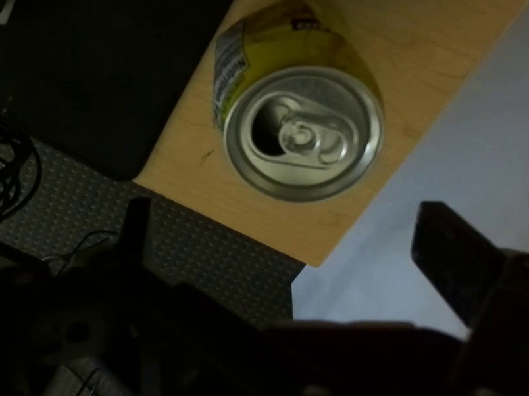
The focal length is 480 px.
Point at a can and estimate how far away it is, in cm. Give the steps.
Pixel: (298, 114)
Opposite edges: (224, 141), (366, 66)
Size in the image = sqrt((366 - 224)**2 + (141 - 66)**2) = 161 px
Actual size ~ 5.6 cm
Depth = focal length * actual size / size in the image = 480 * 5.6 / 161 = 16.7 cm
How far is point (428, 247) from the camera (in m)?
0.153
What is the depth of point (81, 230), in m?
1.325
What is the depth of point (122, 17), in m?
0.277
